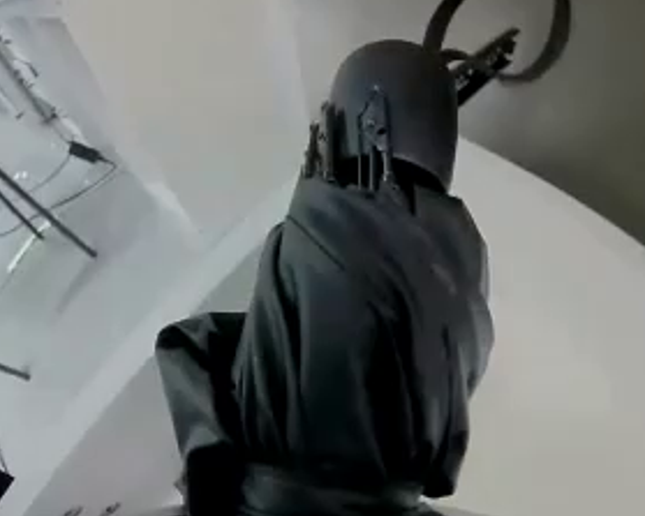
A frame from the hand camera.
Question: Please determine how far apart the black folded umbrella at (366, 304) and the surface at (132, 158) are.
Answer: ~95.3 centimetres

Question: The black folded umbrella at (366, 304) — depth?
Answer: ~6.9 centimetres

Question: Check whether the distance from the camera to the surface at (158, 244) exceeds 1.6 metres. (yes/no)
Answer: No

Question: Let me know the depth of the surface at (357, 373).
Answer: ~6.7 centimetres

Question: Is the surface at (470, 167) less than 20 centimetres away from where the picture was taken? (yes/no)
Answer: Yes

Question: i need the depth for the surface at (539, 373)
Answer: ~16.4 centimetres

